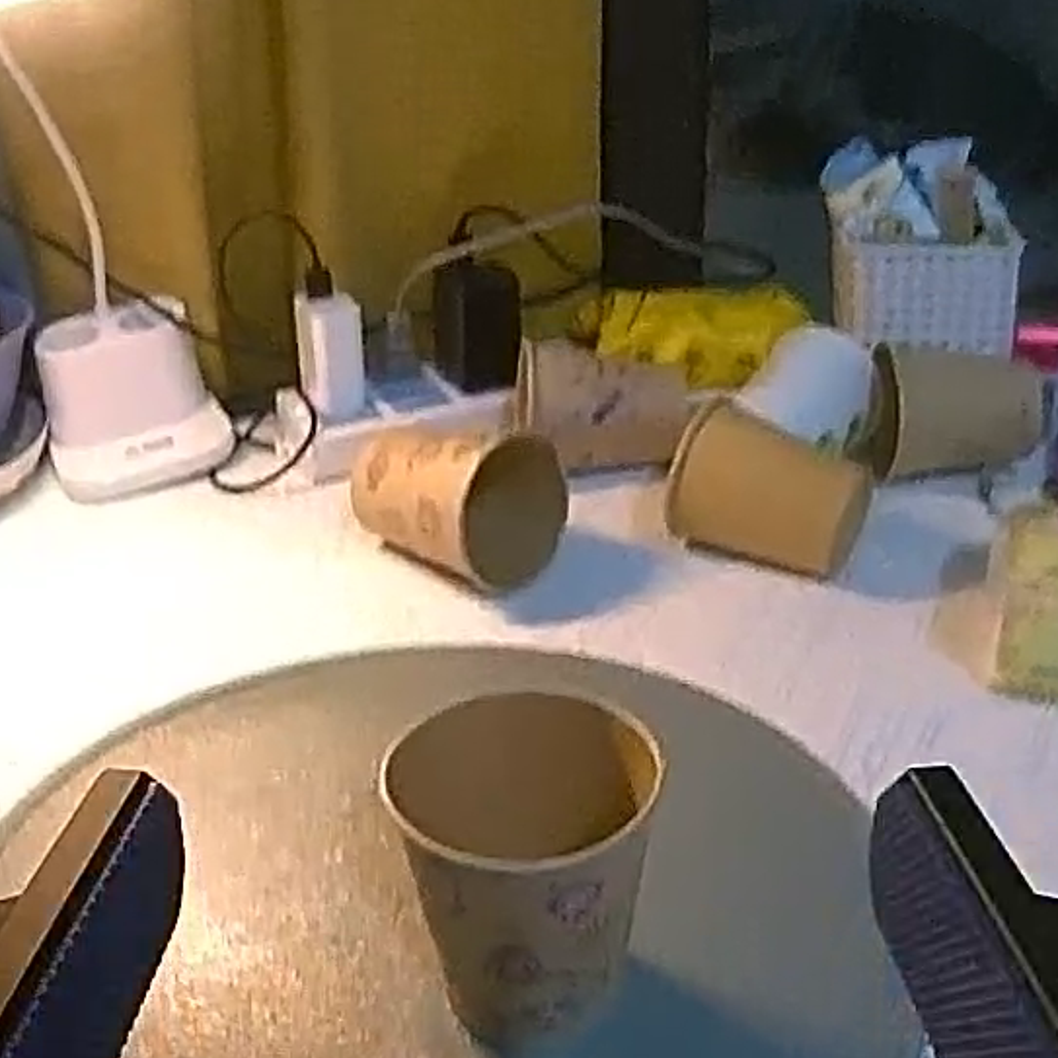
Taking the lamp as the fixed target, in which direction, right or left, must the paper cup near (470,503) travel within the frame? Answer: left
Do you think the paper cup is too wide for the gripper fingers if they open to 9.5 cm? Return a boolean. Answer: False
